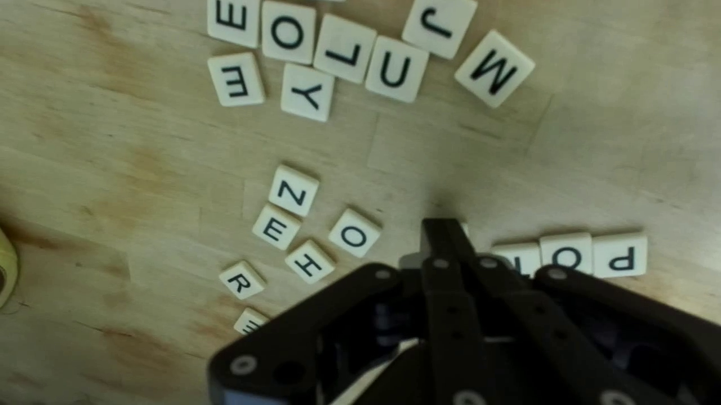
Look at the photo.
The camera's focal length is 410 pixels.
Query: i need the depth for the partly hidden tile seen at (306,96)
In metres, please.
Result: 0.153 m
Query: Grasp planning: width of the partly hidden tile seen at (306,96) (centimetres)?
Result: 1.9 cm
